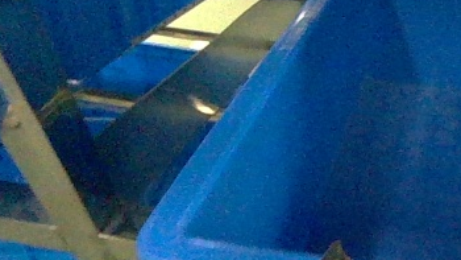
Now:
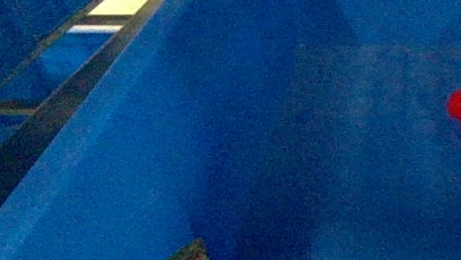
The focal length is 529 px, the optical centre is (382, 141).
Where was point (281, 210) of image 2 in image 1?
[347, 212]
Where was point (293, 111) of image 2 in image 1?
[358, 132]
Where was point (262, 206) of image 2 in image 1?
[330, 207]
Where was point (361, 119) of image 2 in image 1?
[418, 147]
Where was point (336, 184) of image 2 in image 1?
[395, 197]
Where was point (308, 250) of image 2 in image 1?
[370, 248]
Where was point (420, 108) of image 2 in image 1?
out of view
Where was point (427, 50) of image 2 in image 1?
out of view
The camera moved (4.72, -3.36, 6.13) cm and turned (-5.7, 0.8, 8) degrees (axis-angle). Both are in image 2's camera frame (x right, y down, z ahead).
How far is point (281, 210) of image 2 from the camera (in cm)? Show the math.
In image 1: (347, 212)
Lens distortion: small
With the camera's turn undone = (347, 212) rotated by (5.7, -0.8, -8) degrees = (346, 164)
Shift in x = 346 - 281 = 65 px
Pixels from centre = 346 - 382 = -36 px
Depth = (focal length · move right - pixels from centre · move ahead) / shift = (529 · 4.72 - (-36) · 6.13) / 65 = (2496.88 - (-220.68)) / 65 = 2717.56 / 65 = 41.8 cm
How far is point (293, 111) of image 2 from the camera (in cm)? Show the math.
In image 1: (358, 132)
Lens distortion: small
With the camera's turn undone = (358, 132) rotated by (5.7, -0.8, -8) degrees = (346, 83)
Shift in x = 346 - 293 = 53 px
Pixels from centre = 346 - 382 = -36 px
Depth = (focal length · move right - pixels from centre · move ahead) / shift = (529 · 4.72 - (-36) · 6.13) / 53 = (2496.88 - (-220.68)) / 53 = 2717.56 / 53 = 51.3 cm
